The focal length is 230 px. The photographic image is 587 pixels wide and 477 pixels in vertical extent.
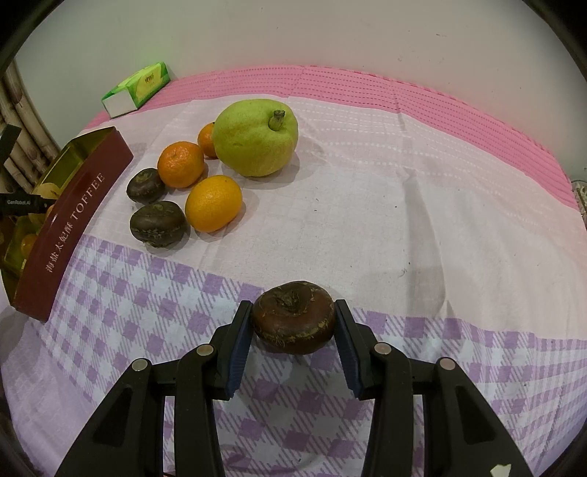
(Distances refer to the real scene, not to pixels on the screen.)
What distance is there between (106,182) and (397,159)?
300mm

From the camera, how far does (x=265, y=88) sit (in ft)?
0.86

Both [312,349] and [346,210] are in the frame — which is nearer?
[312,349]

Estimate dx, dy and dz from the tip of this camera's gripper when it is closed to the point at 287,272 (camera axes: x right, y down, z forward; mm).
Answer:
(-4, -22, 6)

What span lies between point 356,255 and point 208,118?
0.771ft

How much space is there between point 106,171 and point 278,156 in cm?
20.0

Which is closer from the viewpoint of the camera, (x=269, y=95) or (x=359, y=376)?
(x=359, y=376)

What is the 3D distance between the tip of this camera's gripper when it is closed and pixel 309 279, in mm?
21

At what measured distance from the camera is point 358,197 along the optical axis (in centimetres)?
16.0

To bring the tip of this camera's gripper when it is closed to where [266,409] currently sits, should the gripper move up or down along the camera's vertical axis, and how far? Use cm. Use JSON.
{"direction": "down", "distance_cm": 5.0}

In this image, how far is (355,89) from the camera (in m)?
0.26

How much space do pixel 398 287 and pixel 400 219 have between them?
52 mm

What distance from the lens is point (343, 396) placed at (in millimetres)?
100

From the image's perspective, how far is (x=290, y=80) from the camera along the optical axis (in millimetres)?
275

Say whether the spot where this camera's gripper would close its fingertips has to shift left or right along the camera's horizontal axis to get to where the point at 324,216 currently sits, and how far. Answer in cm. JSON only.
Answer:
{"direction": "right", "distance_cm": 2.2}

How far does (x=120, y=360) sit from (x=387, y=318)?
6.96 inches

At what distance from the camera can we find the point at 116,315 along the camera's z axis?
12.3 cm

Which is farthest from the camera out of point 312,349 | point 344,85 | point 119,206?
point 344,85

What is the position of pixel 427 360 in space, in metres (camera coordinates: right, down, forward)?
(0.080, 0.066, 0.103)

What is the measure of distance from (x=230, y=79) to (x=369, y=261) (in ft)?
1.22

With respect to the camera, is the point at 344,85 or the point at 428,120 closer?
the point at 428,120

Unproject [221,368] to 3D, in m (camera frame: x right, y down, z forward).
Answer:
(-0.025, 0.042, 0.069)

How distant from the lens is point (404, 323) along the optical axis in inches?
4.57

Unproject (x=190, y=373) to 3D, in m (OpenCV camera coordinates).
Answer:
(-0.034, 0.042, 0.063)

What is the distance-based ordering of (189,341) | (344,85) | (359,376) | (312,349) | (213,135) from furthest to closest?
(344,85), (213,135), (189,341), (312,349), (359,376)

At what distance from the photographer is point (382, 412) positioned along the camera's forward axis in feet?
0.16

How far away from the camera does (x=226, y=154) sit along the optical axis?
140 millimetres
